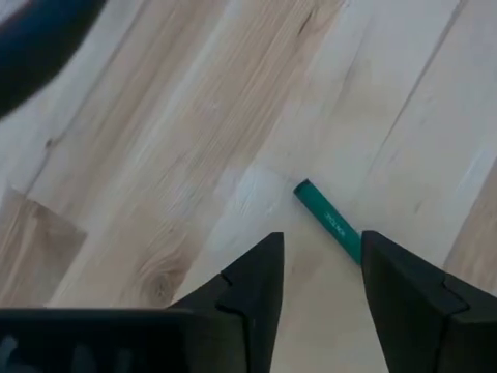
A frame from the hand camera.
Query: How far should the end effector advance along its axis to be level with the thin green crayon-like marker seen at 328,220? A rough figure will do.
Result: 3cm
